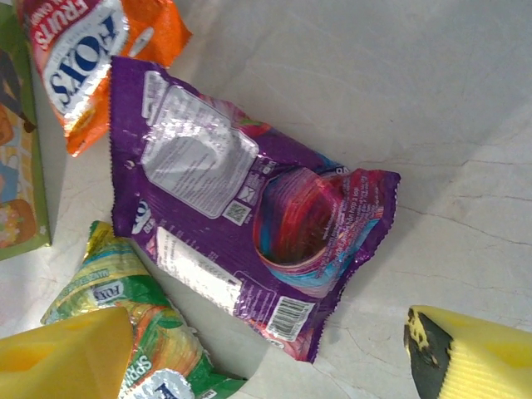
[request] Suppose someone mistakenly exchanged the positions of the orange packet at pixel (75, 36) and the purple foil packet at pixel (264, 224). Would the purple foil packet at pixel (264, 224) end up on the left or right of the orange packet at pixel (75, 36) from this camera's view?
[reply] left
[request] Held up as a printed transparency and seen from its printed side, which side of the purple foil packet at pixel (264, 224) would the orange packet at pixel (75, 36) be on, left or right?
[reply] left
